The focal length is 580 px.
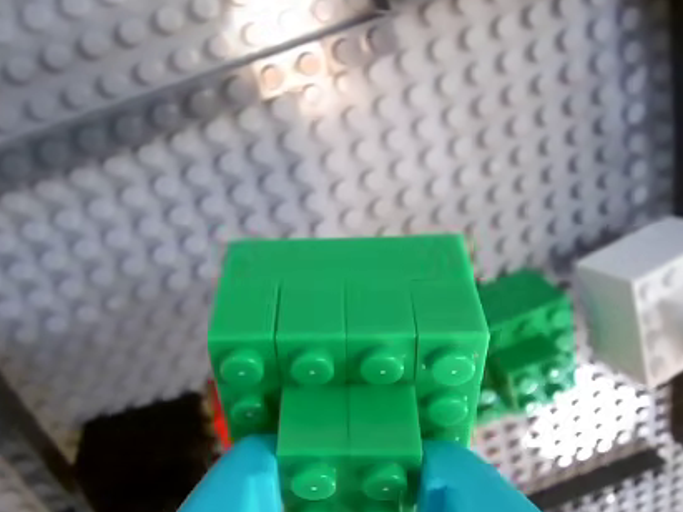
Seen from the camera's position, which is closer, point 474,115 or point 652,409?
point 474,115

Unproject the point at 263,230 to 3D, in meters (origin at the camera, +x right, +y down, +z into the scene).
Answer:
(-0.018, -0.006, 0.136)

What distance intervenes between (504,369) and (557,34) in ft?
0.255

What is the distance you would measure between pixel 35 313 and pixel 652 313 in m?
0.148

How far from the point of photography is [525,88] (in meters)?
0.138

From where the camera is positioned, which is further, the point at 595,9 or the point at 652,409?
the point at 652,409

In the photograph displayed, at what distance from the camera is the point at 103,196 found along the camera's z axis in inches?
4.93

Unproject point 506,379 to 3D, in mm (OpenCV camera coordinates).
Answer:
(40, 30, 140)

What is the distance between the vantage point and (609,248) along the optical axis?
0.158m

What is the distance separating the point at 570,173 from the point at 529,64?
0.100ft

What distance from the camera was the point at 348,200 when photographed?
138 mm

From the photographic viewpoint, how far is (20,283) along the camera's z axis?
5.07 inches

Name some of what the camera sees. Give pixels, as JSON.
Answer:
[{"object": "green brick", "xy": [349, 471]}]

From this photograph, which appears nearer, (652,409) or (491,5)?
(491,5)

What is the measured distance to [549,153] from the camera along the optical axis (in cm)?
14.5

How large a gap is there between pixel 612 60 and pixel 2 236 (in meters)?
0.143

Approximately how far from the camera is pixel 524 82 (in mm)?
137

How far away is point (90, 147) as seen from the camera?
0.111 m
